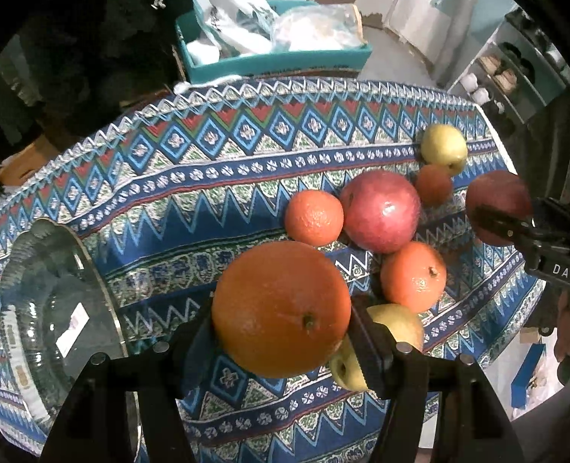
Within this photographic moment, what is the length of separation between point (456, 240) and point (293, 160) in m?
0.220

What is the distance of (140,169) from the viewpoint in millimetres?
173

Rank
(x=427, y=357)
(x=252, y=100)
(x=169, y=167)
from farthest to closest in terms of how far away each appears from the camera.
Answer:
1. (x=252, y=100)
2. (x=169, y=167)
3. (x=427, y=357)

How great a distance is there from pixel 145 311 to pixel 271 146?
0.607 ft

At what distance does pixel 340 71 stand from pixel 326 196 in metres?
0.358

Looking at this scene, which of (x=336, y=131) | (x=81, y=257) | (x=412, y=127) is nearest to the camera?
(x=81, y=257)

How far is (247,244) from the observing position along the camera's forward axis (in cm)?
18.3

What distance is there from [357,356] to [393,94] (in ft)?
1.047

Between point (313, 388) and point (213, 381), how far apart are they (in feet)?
0.263

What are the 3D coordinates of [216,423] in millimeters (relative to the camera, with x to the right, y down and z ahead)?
(-51, 143, 124)

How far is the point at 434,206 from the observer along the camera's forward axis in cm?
22.4

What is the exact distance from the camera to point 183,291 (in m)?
0.153

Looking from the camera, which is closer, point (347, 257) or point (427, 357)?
point (427, 357)

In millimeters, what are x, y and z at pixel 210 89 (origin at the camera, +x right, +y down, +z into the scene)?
(-78, -153, 205)

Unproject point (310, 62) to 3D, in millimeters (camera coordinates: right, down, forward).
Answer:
(45, -297, 327)

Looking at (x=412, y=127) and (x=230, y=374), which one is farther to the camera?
(x=412, y=127)

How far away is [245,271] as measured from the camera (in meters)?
0.090

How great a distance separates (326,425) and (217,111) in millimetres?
308

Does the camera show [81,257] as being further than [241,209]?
No

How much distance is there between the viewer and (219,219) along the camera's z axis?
0.590 ft

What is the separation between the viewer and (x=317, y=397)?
15.4 cm

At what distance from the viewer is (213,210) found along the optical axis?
0.591 feet

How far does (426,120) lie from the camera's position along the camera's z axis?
0.271 meters
